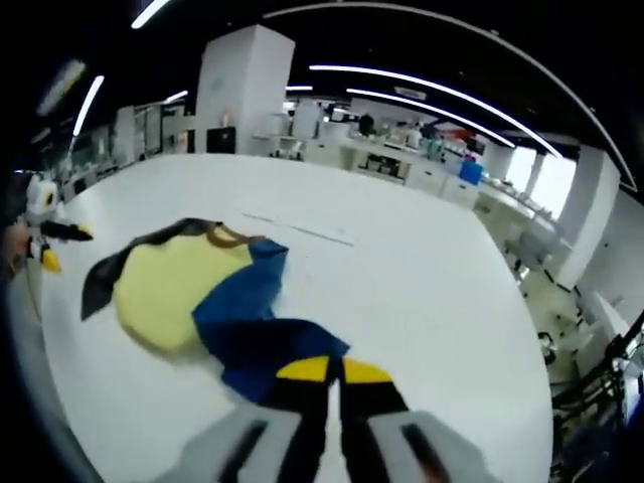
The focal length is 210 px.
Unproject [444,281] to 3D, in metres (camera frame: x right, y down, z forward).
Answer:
(0.222, 0.044, 0.375)

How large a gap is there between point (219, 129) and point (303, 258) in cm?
266.7

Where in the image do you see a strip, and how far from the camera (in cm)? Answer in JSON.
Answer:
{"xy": [297, 228], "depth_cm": 44.6}

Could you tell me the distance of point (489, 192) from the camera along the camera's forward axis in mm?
1909

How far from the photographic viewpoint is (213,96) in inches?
76.11

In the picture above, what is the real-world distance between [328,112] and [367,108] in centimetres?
143.0

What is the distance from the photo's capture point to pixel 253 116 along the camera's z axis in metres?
2.210

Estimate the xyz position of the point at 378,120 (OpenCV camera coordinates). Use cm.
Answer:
(138.4, -404.5, 513.1)

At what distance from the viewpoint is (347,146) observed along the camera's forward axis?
2.155 m

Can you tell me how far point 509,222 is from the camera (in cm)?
221.0

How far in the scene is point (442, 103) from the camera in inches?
167.16

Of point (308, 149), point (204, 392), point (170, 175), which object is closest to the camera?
point (204, 392)

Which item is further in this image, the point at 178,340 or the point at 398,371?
the point at 398,371

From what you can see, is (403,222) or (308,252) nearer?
(308,252)

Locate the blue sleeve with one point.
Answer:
(257, 327)

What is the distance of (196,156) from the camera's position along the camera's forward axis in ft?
3.349

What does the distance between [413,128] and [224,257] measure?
641.9cm

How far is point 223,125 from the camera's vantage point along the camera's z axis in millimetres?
2090

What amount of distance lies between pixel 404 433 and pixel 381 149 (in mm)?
2663
